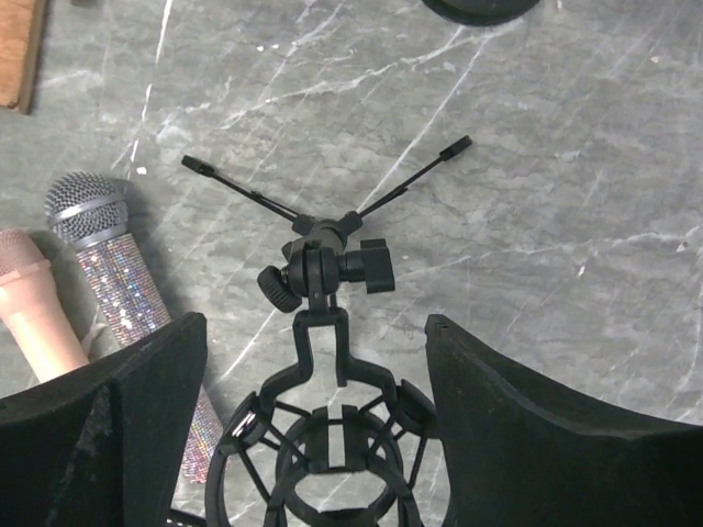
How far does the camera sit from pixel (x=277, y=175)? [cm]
Approximately 34.1 cm.
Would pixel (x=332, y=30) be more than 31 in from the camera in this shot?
no
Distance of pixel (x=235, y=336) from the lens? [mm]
Its depth is about 358 mm.
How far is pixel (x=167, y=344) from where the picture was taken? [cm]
Around 11.1 cm.
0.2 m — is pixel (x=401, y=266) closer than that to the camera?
no
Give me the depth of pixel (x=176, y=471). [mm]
Its depth is about 118 mm.
